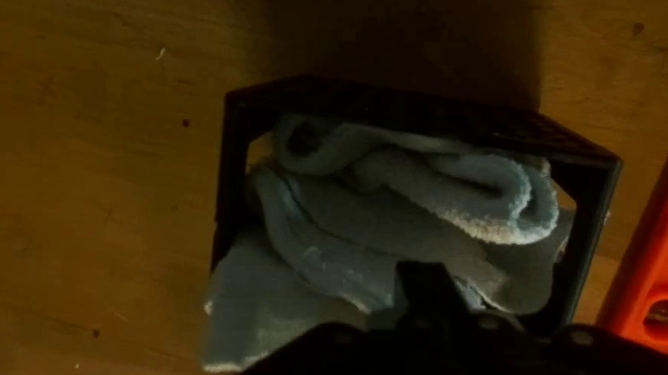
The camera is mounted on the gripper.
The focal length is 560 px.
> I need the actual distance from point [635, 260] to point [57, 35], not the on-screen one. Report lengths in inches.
14.3
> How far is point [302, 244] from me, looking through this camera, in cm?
20.1
